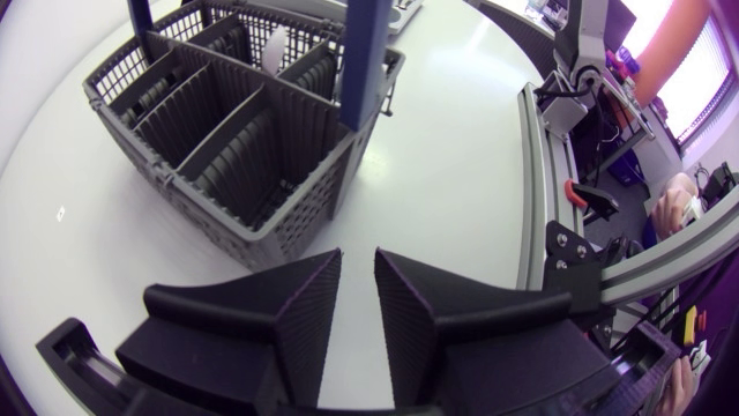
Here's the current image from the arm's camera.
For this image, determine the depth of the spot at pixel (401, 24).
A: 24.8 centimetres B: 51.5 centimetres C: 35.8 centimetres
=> C
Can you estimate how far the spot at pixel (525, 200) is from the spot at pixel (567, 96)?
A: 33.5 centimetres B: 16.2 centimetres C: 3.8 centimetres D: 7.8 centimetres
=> B
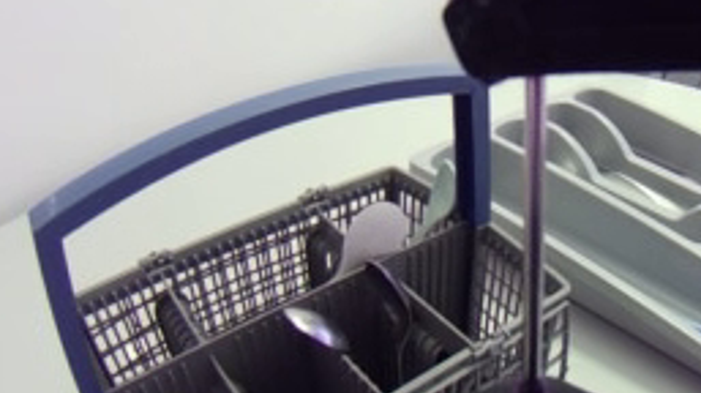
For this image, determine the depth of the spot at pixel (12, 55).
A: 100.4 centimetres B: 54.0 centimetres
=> B
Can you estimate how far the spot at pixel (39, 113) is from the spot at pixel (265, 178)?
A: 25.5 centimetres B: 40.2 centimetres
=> A
